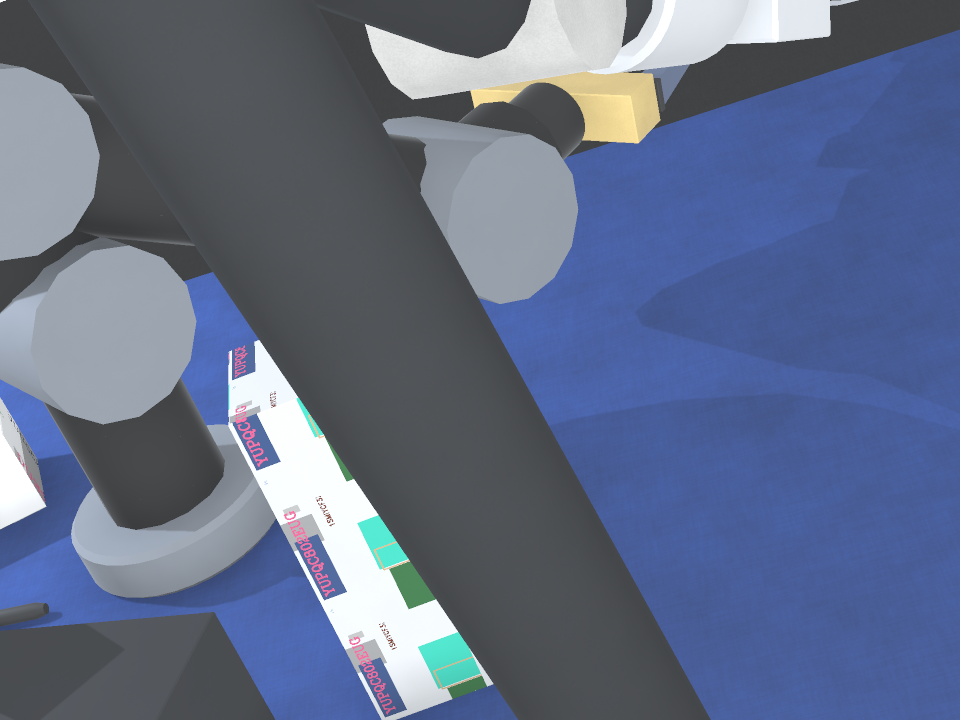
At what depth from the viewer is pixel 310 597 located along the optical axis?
98.6 cm

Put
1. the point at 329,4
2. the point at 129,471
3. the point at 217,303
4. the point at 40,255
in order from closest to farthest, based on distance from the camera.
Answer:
the point at 329,4 → the point at 40,255 → the point at 129,471 → the point at 217,303

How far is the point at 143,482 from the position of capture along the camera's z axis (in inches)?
40.35

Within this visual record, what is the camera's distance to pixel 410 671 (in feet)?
2.813

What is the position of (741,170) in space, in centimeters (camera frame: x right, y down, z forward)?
(19.4, -14.0, 123.9)

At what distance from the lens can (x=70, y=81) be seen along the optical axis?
4.450 meters

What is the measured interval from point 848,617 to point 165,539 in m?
0.426

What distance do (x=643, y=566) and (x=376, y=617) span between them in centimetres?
15.7

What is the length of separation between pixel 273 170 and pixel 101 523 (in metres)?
0.732

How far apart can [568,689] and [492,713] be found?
35.8cm

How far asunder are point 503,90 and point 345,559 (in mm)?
457

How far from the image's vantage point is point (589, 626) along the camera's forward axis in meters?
0.493

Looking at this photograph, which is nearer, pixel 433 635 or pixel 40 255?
pixel 433 635

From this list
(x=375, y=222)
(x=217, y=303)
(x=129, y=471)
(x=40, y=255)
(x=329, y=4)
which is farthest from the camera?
(x=217, y=303)

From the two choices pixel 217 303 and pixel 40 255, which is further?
pixel 217 303

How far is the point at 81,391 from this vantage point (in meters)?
0.959

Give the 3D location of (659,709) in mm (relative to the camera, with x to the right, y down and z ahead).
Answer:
(56, 110, 527)

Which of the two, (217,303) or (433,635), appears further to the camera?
(217,303)

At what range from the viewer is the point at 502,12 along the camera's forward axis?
57.4 cm

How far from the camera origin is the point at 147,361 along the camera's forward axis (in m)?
0.982

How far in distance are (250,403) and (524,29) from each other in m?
0.259

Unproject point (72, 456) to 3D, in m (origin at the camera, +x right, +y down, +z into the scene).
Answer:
(-0.299, 0.071, 1.229)

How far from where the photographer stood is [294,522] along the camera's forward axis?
803 millimetres
